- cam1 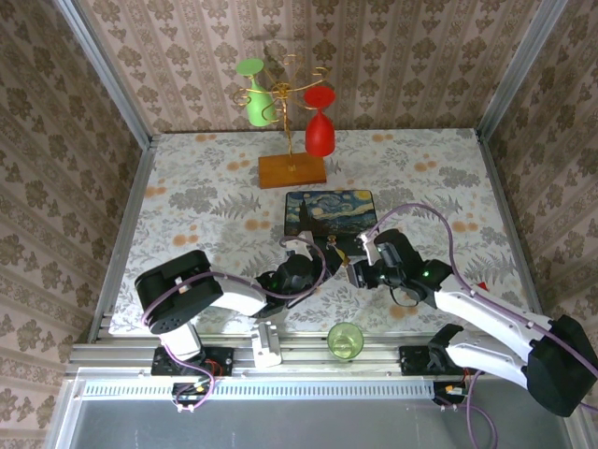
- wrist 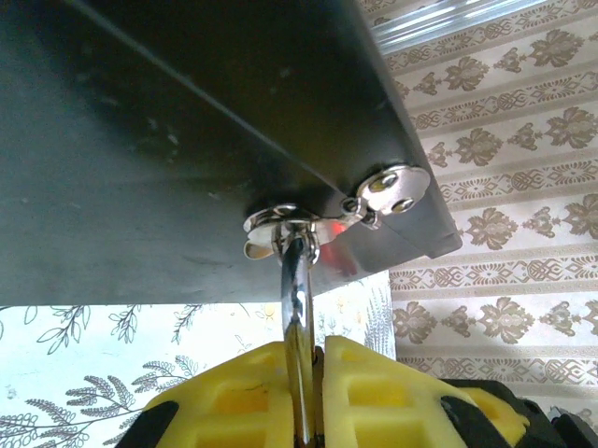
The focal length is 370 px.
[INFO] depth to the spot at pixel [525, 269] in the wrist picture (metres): 0.544
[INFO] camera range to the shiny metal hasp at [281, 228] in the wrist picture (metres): 0.077
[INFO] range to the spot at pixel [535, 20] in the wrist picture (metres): 0.607
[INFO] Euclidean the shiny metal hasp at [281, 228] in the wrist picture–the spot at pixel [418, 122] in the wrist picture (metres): 0.655
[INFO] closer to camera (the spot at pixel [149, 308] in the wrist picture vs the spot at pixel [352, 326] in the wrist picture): spot at pixel [149, 308] in the wrist picture
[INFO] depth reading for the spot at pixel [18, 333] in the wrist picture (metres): 0.115
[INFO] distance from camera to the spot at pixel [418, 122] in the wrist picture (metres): 0.666
